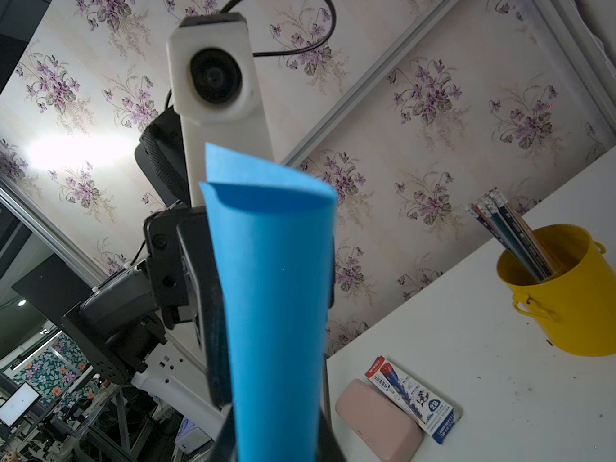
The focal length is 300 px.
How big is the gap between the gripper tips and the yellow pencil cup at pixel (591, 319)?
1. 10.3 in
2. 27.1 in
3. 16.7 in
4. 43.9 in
3
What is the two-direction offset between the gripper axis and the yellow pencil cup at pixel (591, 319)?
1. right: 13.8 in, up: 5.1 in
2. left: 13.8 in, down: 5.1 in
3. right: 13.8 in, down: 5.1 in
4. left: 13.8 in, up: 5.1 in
3
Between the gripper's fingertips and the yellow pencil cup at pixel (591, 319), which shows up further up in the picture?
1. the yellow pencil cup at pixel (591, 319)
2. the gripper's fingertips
1
